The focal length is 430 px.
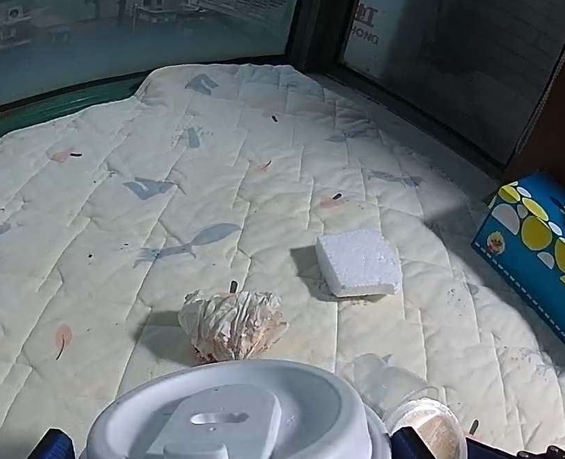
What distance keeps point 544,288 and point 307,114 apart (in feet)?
1.291

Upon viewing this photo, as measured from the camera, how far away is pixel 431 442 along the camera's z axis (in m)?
0.225

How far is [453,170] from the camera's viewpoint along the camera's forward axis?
0.608 meters

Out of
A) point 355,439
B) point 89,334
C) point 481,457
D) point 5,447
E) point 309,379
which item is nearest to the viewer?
point 355,439

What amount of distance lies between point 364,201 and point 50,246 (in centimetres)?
32.3

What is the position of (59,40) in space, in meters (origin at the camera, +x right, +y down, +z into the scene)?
(-0.284, -0.273, 0.483)

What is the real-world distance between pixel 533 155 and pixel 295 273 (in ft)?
1.249

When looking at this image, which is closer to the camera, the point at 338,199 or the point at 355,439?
the point at 355,439

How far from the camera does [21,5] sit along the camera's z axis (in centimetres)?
40.9

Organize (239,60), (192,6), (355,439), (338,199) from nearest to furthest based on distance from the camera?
(355,439)
(338,199)
(192,6)
(239,60)

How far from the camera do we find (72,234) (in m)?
0.337

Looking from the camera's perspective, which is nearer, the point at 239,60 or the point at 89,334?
the point at 89,334

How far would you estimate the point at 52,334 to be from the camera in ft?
0.848

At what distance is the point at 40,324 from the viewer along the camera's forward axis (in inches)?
10.28

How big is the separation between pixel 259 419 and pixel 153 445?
2.8cm

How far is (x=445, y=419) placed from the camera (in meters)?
0.230

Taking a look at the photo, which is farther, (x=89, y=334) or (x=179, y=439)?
(x=89, y=334)

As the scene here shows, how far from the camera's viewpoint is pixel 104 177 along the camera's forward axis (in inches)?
16.02

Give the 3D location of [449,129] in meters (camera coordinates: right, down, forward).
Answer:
(0.302, -0.190, 0.720)

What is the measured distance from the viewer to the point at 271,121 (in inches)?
22.46

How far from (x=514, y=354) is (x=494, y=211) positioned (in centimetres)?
14.9

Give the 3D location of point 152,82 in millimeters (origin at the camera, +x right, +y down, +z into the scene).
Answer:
(-175, -215, 564)

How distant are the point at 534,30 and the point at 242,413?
1.050 metres
